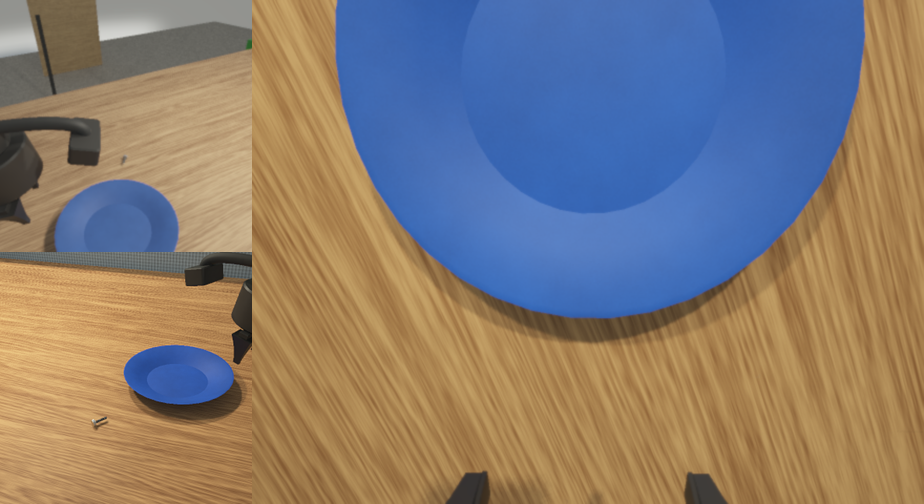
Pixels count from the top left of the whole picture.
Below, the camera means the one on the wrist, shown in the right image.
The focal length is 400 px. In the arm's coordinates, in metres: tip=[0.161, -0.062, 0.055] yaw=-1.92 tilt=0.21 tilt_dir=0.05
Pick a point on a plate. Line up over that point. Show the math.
Plate: pixel (598, 135)
Where the gripper would land: (603, 334)
Error right in the image ≈ -0.003 m
Error up in the image ≈ 0.085 m
Image right, in the arm's axes = (cos(yaw), sin(yaw)) = (cos(-1.92), sin(-1.92)) = (-0.342, -0.940)
Image up, in the arm's axes = (-sin(yaw), cos(yaw)) = (0.940, -0.342)
Move = error right × image right + error up × image up = -0.003 × (-0.342, -0.940) + 0.085 × (0.940, -0.342) = (0.081, -0.026) m
Target = tip + move = (0.161, -0.062) + (0.081, -0.026) = (0.242, -0.088) m
Length of the move = √(0.081² + (-0.026)²) = 0.085 m
Lined up to begin with (within 0.02 m)? 0.085 ≥ 0.02, so no
